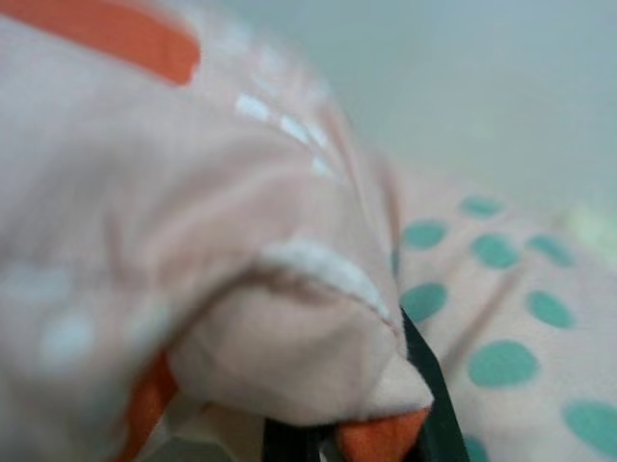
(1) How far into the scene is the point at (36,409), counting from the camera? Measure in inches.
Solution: That's 2.7 inches.
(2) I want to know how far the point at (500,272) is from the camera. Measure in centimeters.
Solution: The point at (500,272) sits about 10.4 centimeters away.
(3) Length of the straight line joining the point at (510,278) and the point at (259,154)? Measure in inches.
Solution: approx 2.9 inches
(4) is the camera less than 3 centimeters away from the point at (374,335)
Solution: no
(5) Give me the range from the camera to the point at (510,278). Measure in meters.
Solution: That's 0.102 meters.
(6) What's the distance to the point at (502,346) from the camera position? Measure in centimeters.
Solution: Its depth is about 9.1 centimeters.
